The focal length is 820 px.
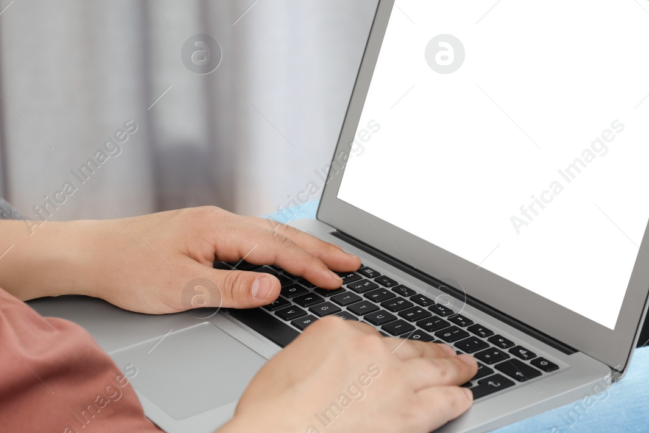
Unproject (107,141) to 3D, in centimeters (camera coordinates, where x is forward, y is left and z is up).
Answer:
(198, 52, 18)

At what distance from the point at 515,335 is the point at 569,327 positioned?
0.04m

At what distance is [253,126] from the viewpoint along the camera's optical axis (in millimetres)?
1948

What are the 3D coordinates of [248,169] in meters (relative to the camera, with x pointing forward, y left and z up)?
(1.98, 0.18, 0.11)

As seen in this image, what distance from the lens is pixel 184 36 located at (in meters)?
1.93

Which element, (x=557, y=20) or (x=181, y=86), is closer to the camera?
(x=557, y=20)

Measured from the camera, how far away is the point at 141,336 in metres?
0.64

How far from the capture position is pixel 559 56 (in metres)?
0.61

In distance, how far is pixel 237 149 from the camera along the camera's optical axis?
1979 mm

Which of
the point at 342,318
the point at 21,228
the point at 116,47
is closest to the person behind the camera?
the point at 342,318

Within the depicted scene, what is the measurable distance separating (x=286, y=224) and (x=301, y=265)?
69mm

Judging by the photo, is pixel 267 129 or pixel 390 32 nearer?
pixel 390 32

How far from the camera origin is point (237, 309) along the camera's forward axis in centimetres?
67

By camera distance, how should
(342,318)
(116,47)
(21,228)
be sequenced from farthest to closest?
(116,47) → (21,228) → (342,318)

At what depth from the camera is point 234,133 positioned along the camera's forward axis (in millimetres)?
1969

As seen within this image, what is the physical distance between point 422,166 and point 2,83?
153 cm

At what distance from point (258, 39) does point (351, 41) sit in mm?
217

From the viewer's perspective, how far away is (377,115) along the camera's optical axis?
0.76m

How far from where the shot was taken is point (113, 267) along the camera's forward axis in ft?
2.23

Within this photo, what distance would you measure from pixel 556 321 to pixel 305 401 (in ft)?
0.70

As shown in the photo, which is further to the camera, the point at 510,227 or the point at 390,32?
the point at 390,32

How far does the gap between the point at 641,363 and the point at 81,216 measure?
66.0 inches

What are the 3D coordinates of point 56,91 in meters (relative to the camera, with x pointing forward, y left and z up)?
(1.95, 0.64, 0.30)
